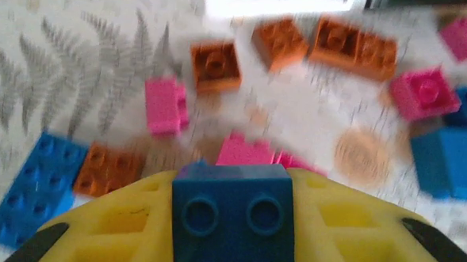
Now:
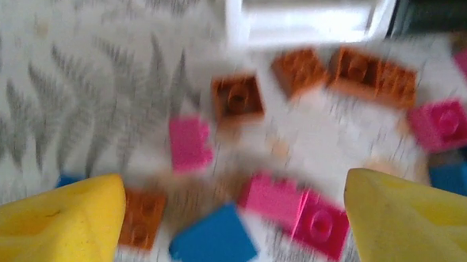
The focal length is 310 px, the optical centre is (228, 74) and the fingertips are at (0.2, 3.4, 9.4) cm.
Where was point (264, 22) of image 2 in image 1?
out of view
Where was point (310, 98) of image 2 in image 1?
[291, 69]
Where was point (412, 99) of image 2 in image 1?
[391, 68]
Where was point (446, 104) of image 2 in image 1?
[427, 74]
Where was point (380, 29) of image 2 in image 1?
out of view
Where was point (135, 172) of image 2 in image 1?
[115, 135]
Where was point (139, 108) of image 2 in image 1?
[122, 76]
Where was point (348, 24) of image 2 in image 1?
out of view
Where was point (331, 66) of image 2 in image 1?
[312, 37]
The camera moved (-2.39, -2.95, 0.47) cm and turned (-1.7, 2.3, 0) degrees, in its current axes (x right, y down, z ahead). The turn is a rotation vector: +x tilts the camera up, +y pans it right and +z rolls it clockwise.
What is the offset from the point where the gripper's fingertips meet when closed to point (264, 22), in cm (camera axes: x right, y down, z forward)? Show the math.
In image 1: out of view, so can't triangulate
Depth by eye: about 21.0 cm
Right of the camera = (x - centre x) * depth / focal length = (264 - 228) * 21.0 / 310 = 2.4 cm
Down from the camera = (y - centre y) * depth / focal length = (22 - 74) * 21.0 / 310 = -3.5 cm
Offset = (right, down, depth) - fingertips = (2.4, -3.5, 21.0) - (0.2, 3.4, 9.4) = (2.2, -6.9, 11.6) cm
Would the fingertips close on that exact spot? no
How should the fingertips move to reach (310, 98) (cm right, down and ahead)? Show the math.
In image 1: (291, 69)
Lens distortion: small
With the camera's turn undone = (291, 69) rotated by (1.7, -2.3, 0) degrees = (278, 60)
Parallax in y = 60 - 98 = -38 px
Pixels from centre = 60 - 74 = -14 px
Depth = (focal length * move down - pixels from centre * move ahead) / parallax = (310 * (-2.95) - (-14) * 0.47) / (-38) = (-914.5 - (-6.58)) / (-38) = -907.92 / (-38) = 23.9 cm
Right of the camera = (x - centre x) * depth / focal length = (310 - 228) * 23.9 / 310 = 6.3 cm
Down from the camera = (y - centre y) * depth / focal length = (98 - 74) * 23.9 / 310 = 1.9 cm
Offset = (right, down, depth) - fingertips = (6.3, 1.9, 23.9) - (0.2, 3.4, 9.4) = (6.1, -1.5, 14.5) cm
Would the fingertips close on that exact spot? no
